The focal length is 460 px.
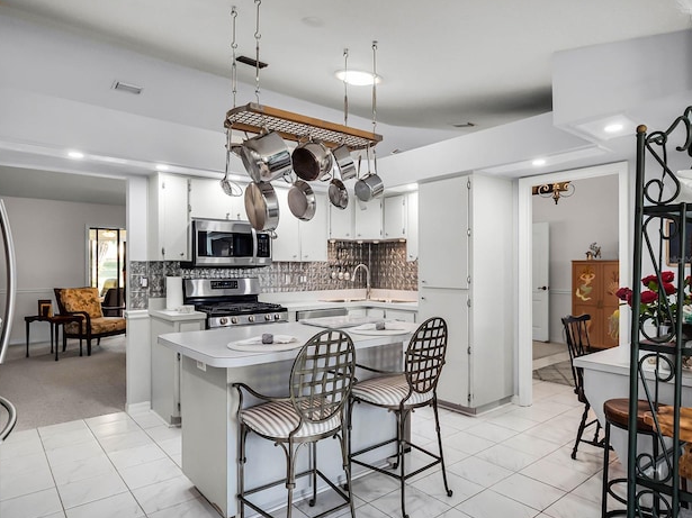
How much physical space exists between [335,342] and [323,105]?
284 centimetres

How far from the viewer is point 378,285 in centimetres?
612

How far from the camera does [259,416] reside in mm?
2278

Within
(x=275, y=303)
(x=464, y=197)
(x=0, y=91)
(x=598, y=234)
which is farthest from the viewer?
(x=598, y=234)

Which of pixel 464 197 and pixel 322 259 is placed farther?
pixel 322 259

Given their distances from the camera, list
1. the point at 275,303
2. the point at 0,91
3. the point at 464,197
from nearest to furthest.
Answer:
the point at 0,91 < the point at 464,197 < the point at 275,303

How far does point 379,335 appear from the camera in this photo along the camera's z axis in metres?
2.78

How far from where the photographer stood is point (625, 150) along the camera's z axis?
3381 mm

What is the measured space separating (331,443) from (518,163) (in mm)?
2628

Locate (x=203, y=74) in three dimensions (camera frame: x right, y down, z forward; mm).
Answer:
(-1165, -1503, 3780)

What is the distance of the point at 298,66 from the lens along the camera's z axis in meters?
3.40

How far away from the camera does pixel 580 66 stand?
9.20 ft

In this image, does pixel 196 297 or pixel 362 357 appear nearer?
pixel 362 357

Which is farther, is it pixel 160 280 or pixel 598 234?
pixel 598 234

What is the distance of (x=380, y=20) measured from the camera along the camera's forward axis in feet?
8.82

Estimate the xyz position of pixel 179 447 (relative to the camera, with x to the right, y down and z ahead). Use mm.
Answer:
(-1237, 1404, 3440)

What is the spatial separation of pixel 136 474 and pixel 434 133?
4271mm

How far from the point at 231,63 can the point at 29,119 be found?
144 cm

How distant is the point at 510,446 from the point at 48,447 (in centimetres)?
343

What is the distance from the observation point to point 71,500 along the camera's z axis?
2.67 m

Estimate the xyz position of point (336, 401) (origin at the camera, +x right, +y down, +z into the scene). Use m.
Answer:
(-0.04, 0.71, 2.31)

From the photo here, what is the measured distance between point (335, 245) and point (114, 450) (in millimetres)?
3335

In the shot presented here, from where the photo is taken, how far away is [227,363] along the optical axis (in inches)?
84.0
